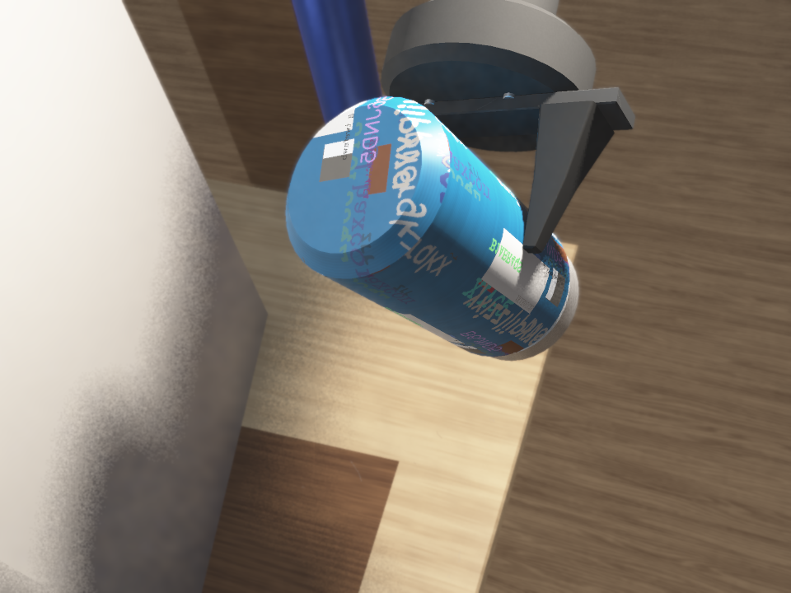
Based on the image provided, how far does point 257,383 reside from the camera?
27.66 inches

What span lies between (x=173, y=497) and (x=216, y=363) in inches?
4.53

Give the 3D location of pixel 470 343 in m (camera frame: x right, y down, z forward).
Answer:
(0.029, 0.018, 0.300)

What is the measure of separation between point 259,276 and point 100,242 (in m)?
0.32

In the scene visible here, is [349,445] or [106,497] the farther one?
[349,445]

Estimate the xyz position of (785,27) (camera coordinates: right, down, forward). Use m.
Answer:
(1.137, -0.784, 2.288)

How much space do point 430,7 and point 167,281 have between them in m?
0.33

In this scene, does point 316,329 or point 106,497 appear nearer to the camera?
point 106,497

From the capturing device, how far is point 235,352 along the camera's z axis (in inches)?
26.14

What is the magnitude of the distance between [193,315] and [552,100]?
0.38 metres

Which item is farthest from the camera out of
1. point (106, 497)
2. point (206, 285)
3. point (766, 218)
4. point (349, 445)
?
point (766, 218)

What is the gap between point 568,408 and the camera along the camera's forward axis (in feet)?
5.48

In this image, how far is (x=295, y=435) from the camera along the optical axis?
0.67m

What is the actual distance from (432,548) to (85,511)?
26.3 centimetres

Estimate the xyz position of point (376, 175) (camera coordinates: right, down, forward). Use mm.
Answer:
(-6, -36, 235)

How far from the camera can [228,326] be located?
64.9 cm

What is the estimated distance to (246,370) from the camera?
69.1cm

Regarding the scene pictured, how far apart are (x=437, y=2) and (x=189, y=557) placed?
0.45 metres

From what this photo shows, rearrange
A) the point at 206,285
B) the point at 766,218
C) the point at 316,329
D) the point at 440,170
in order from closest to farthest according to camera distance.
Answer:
the point at 440,170
the point at 206,285
the point at 316,329
the point at 766,218

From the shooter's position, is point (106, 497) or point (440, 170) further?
point (106, 497)

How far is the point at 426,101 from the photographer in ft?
0.99

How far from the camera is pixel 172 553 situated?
0.55 metres

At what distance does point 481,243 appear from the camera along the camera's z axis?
0.818 ft
